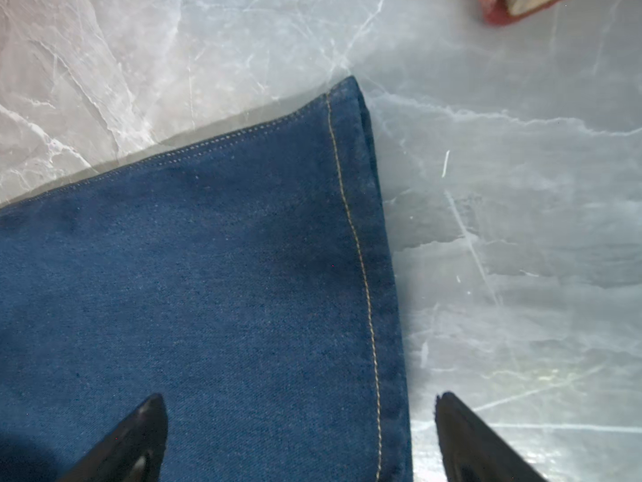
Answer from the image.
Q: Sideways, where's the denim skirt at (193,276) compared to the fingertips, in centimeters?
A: left 6.0 cm
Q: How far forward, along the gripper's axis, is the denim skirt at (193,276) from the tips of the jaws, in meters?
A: 0.084 m
